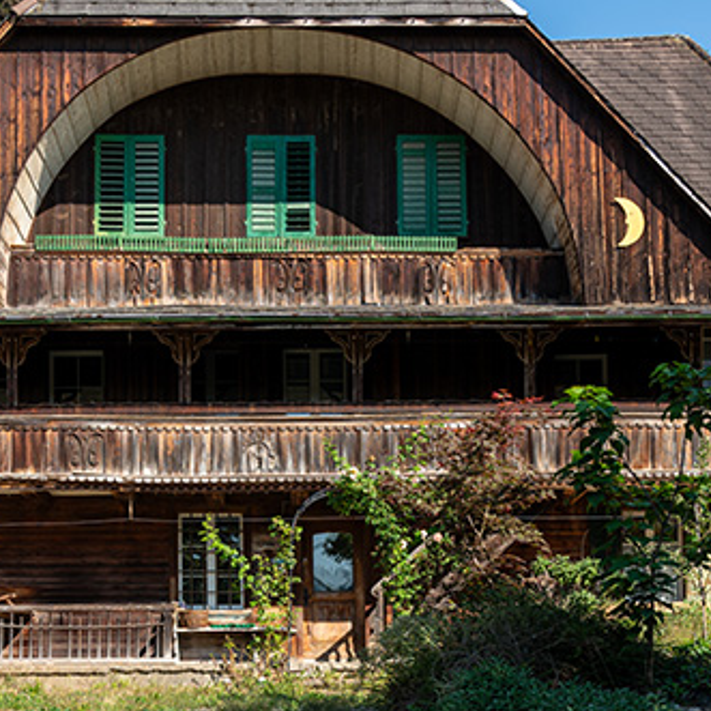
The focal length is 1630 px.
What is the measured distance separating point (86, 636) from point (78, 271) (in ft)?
19.9

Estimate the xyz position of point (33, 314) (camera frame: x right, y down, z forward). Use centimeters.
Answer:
(-524, -66, 2640)

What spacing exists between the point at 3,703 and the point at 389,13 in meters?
13.3

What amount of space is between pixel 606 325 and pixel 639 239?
1527 mm

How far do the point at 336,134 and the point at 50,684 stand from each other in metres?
11.4

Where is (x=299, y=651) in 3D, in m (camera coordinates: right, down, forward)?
(-0.94, 4.99, 27.24)

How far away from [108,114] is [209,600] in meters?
8.83

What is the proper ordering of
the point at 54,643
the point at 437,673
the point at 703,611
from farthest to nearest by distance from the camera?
the point at 54,643 → the point at 703,611 → the point at 437,673

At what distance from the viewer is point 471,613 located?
18465mm

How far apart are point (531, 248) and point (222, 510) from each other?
723 centimetres

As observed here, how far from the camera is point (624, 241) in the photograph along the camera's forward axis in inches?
1076

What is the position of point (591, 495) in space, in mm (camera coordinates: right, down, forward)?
(2548, 1508, 17563)

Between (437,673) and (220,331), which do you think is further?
(220,331)

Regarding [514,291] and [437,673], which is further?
[514,291]

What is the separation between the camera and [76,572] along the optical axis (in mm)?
27607

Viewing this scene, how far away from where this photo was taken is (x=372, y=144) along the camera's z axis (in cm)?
2959

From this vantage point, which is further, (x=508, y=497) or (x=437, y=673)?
(x=508, y=497)

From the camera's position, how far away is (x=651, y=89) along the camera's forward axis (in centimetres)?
3349

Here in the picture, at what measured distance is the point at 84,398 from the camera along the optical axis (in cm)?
2912

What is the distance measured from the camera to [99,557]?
90.7 ft

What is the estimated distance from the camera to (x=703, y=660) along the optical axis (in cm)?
1699

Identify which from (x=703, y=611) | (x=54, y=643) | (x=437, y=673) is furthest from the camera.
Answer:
(x=54, y=643)

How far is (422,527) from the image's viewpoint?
914 inches
